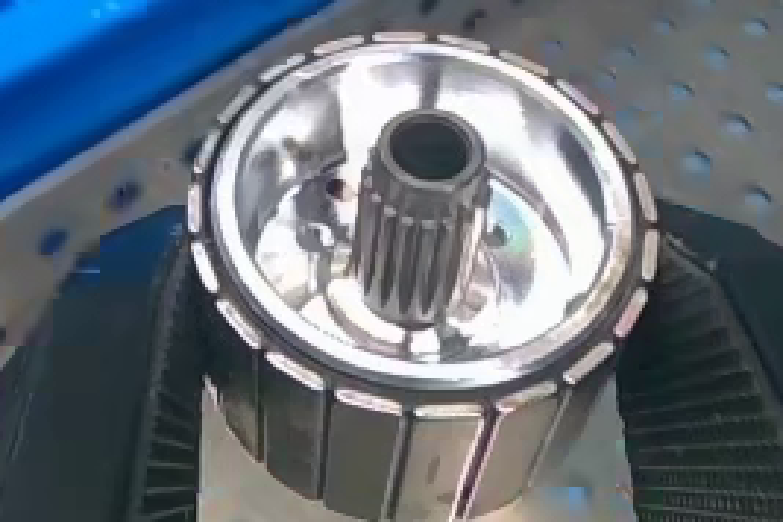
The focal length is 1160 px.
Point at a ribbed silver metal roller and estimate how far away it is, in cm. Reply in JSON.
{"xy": [426, 227], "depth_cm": 8.2}
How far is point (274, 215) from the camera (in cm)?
9.1
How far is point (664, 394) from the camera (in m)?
0.083
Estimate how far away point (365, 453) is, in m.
0.082
